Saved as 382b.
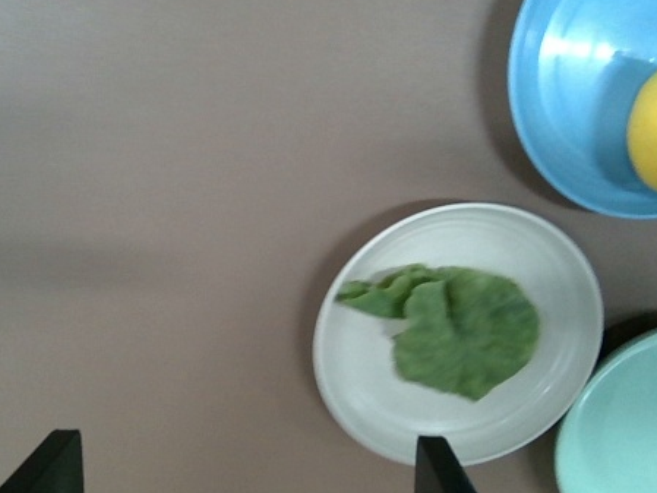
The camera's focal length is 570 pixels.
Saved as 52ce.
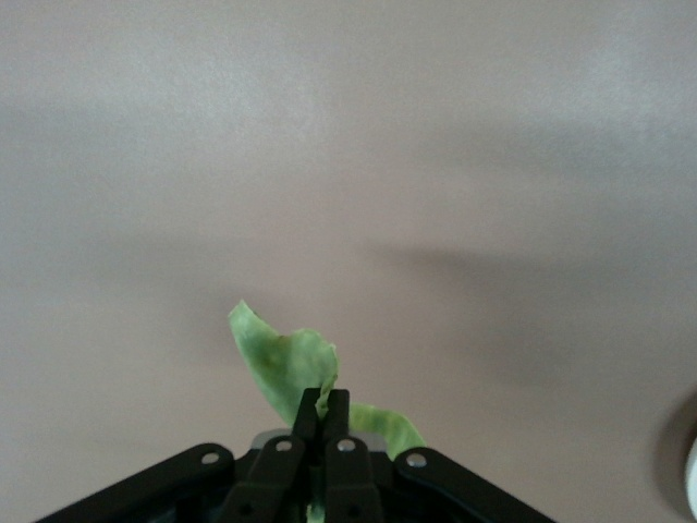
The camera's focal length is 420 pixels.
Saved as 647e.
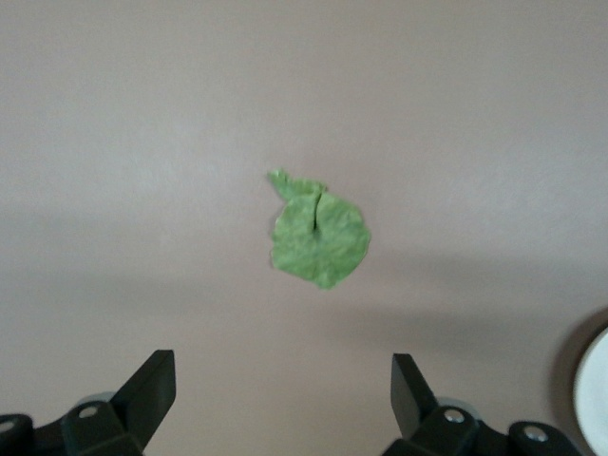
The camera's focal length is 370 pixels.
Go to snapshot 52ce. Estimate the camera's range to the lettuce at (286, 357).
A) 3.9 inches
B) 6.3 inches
B

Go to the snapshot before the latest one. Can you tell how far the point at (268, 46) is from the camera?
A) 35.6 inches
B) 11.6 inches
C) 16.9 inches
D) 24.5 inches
B

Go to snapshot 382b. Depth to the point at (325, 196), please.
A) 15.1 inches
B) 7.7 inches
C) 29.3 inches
A

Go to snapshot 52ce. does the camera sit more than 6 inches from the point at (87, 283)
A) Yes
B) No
A

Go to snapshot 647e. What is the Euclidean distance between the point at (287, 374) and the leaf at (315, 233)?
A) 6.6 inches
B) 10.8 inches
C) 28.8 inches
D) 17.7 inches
A

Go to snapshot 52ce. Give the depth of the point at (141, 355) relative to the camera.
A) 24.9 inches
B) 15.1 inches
B

